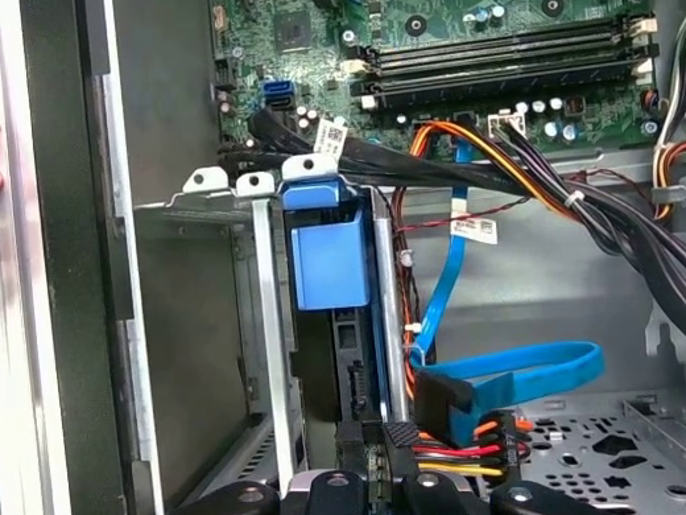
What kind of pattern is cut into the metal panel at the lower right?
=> Scattered holes of various shapes
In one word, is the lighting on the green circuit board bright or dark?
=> Bright
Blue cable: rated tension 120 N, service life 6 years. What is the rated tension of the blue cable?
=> The blue cable's rated tension is 120 N.
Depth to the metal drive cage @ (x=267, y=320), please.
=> 17.1 centimetres
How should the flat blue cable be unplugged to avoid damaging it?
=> Grip the connector, not the cable
